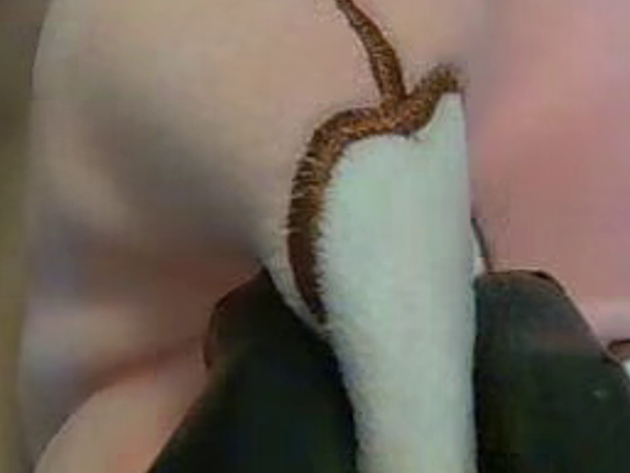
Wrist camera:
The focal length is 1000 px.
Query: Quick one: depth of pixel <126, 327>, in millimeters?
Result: About 106 mm
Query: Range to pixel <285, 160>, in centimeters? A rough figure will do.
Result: About 7 cm
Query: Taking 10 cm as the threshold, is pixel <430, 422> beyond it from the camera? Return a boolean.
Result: False
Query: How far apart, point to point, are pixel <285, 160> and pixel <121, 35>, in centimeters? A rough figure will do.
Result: About 3 cm
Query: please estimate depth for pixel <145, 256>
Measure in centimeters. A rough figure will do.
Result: About 10 cm
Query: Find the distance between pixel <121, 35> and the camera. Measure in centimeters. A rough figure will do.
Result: About 9 cm
